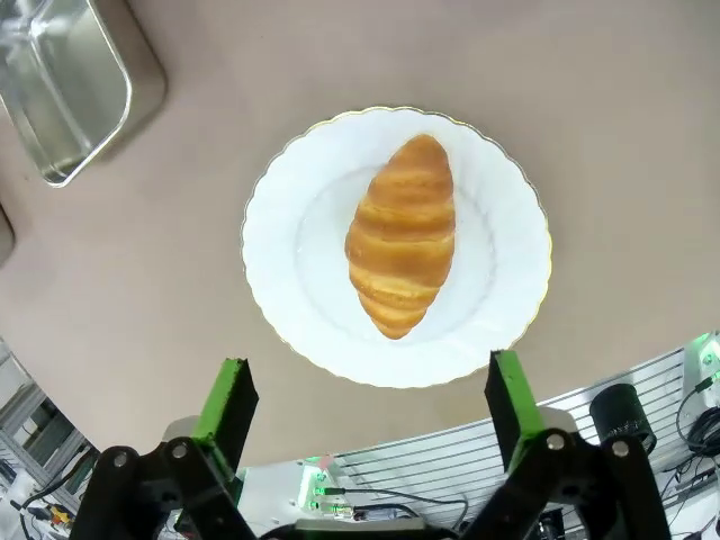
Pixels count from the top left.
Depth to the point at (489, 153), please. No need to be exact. Relative to the camera, the point at (489, 153) sits at a depth of 229 millimeters.
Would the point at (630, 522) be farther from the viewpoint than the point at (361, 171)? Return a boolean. false
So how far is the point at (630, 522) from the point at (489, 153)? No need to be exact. The 3D distance between the point at (630, 522) and the point at (489, 153) comes to 213 millimeters.
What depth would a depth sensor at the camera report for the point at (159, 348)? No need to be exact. The point at (159, 348) has a depth from the camera of 383 millimeters.
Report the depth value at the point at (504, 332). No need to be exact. Relative to the camera, the point at (504, 332) sits at a depth of 272 millimeters.
